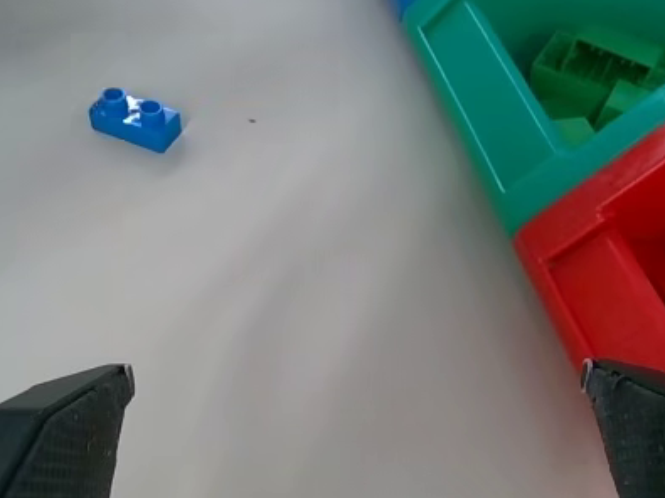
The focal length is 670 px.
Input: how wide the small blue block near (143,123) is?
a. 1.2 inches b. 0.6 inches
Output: b
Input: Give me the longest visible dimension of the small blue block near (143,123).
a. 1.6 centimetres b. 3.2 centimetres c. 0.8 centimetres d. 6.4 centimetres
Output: b
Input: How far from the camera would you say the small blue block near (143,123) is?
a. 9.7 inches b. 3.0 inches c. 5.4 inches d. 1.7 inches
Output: a
